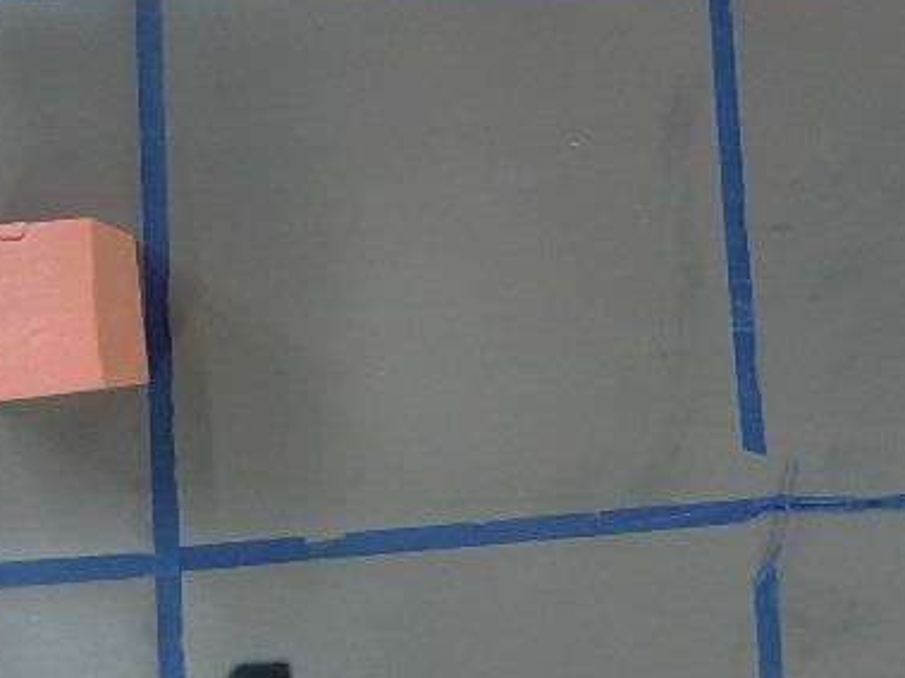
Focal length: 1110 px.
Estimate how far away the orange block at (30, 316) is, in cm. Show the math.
True size ≈ 6.0 cm
Edges: (22, 222), (38, 393)
Size in pixels = √((38 − 22)² + (393 − 222)²) = 172 px
Depth = focal length × true size ÷ size in pixels = 1110 × 6.0 ÷ 172 = 38.7 cm
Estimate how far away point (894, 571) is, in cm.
47.5
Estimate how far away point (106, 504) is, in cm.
44.3
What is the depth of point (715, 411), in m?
0.471
